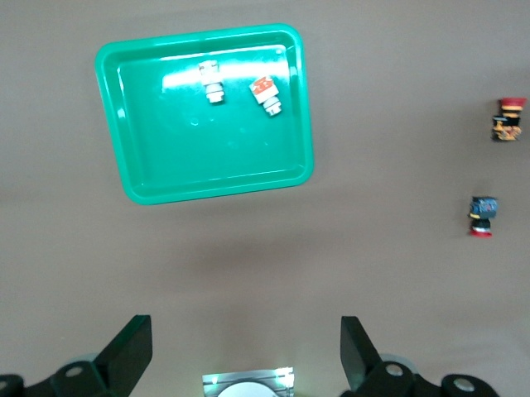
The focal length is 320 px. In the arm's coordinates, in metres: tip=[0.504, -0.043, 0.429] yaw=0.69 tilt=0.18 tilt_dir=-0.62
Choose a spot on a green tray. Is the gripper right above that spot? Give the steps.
Green tray: at (199, 158)
Spot straight below the gripper: (249, 173)
Gap right in the image ≈ -0.087 m
Gap up in the image ≈ 0.031 m
Image right, in the arm's axes = (cos(yaw), sin(yaw)) = (cos(0.69), sin(0.69)) = (0.771, 0.637)
Image up, in the arm's axes = (-sin(yaw), cos(yaw)) = (-0.637, 0.771)
Move = gap right · image right + gap up · image up = -0.087 · (0.771, 0.637) + 0.031 · (-0.637, 0.771) = (-0.087, -0.032) m
Target = tip + move = (0.504, -0.043) + (-0.087, -0.032) = (0.417, -0.075) m
Distance to move = √((-0.087)² + (-0.032)²) = 0.093 m
Lined up (within 0.02 m)? 0.093 ≥ 0.02, so no
